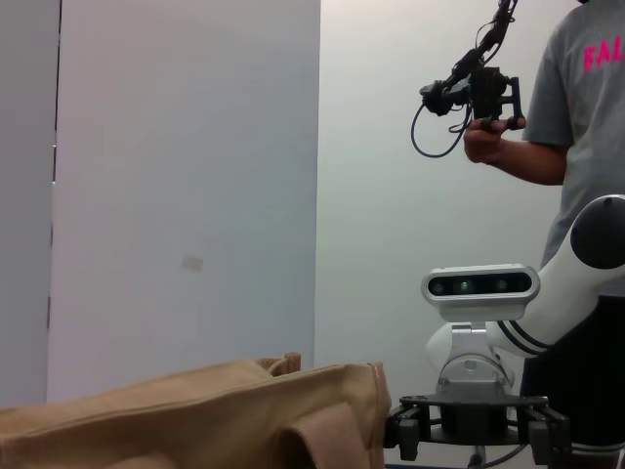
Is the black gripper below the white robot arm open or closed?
Open

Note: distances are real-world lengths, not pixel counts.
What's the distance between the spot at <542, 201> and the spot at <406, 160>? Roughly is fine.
Around 47 cm.

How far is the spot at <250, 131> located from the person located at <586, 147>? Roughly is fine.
They're about 61 cm apart.

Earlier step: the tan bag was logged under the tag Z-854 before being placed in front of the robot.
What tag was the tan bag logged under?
Z-854

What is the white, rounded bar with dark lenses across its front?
It is a camera mounted on the robot arm.

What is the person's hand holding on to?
The hand is holding a black mechanical device with a cable looping from it.

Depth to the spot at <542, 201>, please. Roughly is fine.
The camera is 197 cm from the spot at <542, 201>.

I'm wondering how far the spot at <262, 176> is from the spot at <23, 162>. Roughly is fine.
It comes to 34 cm.

